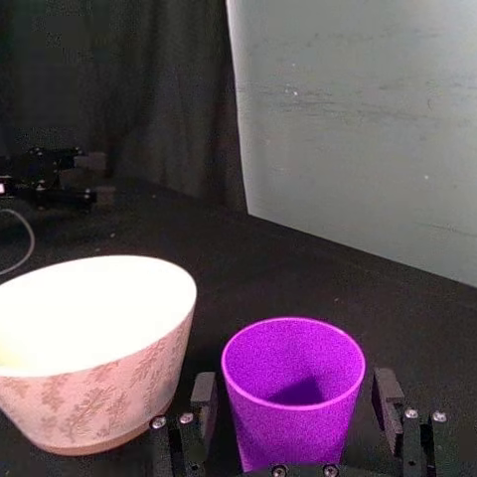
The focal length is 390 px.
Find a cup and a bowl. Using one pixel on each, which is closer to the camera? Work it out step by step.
Cup: pixel (293, 382), depth ≈ 22.0 cm
Bowl: pixel (80, 389), depth ≈ 18.1 cm
Comparison: 18.1 < 22.0
Answer: bowl
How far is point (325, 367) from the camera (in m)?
0.210
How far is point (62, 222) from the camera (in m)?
0.598
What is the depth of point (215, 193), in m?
0.975
